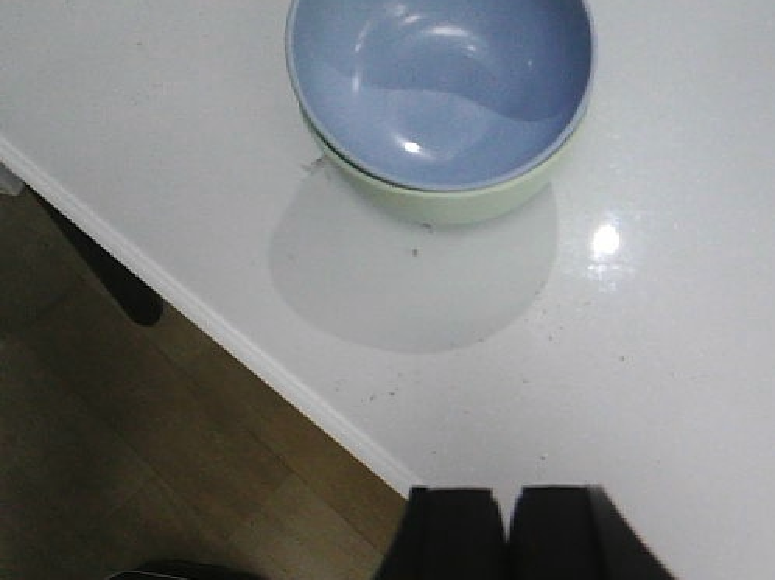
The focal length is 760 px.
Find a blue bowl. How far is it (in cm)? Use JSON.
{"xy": [441, 84], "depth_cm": 39.1}
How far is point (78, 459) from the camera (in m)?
1.148
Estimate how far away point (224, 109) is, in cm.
41.4
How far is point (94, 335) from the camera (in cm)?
123.3
